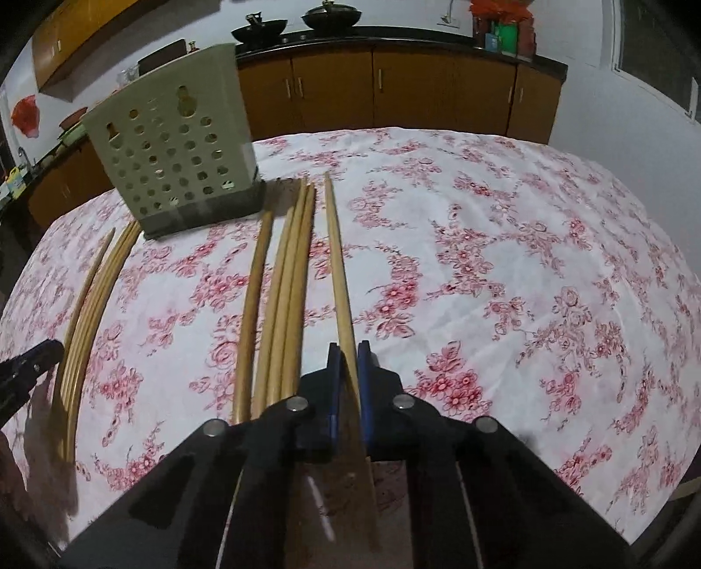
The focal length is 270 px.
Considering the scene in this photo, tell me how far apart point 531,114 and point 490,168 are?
154.1cm

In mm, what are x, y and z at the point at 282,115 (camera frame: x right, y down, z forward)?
(-336, -864, 1139)

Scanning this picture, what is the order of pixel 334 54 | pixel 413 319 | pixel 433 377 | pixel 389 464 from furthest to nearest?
1. pixel 334 54
2. pixel 413 319
3. pixel 433 377
4. pixel 389 464

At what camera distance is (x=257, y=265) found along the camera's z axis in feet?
0.568

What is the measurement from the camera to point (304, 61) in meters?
0.923

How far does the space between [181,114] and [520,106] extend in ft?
5.646

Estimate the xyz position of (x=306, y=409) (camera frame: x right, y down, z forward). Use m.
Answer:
(-0.013, 0.039, 0.077)

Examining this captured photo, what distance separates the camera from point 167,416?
112 millimetres

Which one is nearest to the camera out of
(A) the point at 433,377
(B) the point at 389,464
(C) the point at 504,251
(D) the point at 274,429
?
(D) the point at 274,429

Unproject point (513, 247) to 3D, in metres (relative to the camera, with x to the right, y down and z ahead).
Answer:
(0.125, -0.029, 0.175)

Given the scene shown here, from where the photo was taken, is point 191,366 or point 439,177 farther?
point 439,177

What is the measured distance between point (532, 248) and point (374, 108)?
1309mm

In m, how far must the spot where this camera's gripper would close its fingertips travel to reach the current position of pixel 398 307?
0.042

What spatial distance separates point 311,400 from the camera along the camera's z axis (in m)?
0.084

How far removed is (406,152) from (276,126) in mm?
1211

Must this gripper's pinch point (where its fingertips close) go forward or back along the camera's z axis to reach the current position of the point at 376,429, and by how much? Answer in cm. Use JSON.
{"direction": "back", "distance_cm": 5.7}

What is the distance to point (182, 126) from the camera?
0.141 m

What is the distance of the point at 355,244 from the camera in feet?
0.600

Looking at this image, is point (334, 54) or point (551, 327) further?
point (334, 54)

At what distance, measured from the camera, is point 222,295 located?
16.2cm

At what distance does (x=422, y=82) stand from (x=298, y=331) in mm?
1425

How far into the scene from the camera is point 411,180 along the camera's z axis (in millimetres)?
237

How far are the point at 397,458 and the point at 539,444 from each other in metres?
0.090

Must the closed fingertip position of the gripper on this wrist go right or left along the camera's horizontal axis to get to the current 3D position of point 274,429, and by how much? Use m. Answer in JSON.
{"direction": "left", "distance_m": 0.022}

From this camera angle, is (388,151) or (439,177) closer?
(439,177)

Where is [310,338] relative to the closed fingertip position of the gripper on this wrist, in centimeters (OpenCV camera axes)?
(-2.1, -0.9, 1.2)

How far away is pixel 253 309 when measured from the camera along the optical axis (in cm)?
15.2
